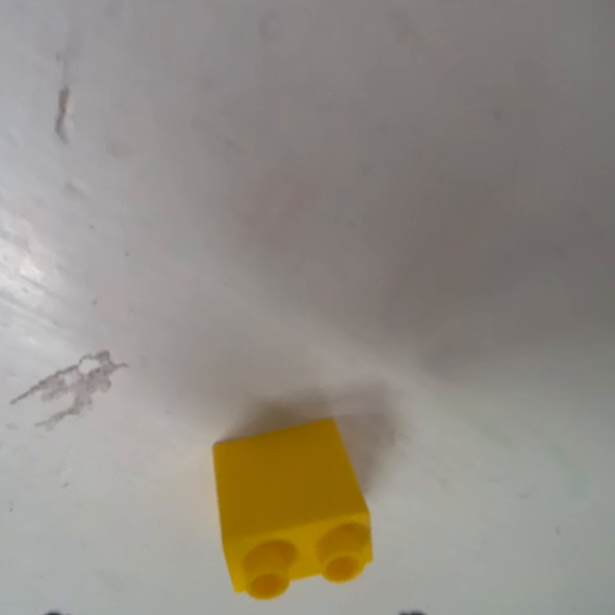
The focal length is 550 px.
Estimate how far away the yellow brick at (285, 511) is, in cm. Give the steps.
Physical size ≈ 3.1 cm
Edges: (222, 526), (362, 495)
Size in the image = √((362 - 222)² + (526 - 495)²) = 143 px
Distance = focal length × physical size / size in the image = 550 × 3.1 / 143 = 11.9 cm
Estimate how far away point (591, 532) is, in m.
0.18
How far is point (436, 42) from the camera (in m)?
0.10
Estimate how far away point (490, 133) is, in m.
0.11
